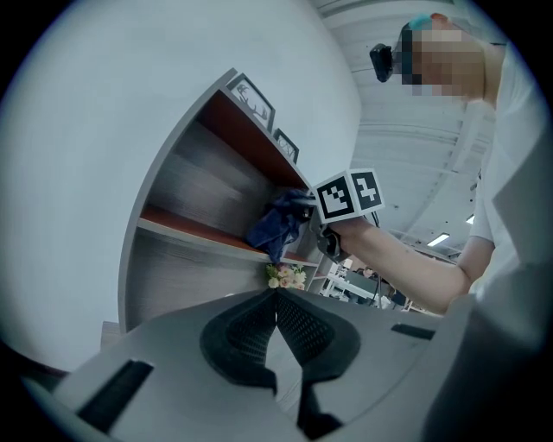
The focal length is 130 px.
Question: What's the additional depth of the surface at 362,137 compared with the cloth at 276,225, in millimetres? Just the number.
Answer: 1187

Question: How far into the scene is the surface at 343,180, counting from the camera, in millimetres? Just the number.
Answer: 162

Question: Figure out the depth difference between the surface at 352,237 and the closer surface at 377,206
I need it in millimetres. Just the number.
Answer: 40

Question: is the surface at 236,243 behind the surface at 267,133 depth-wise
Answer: Yes

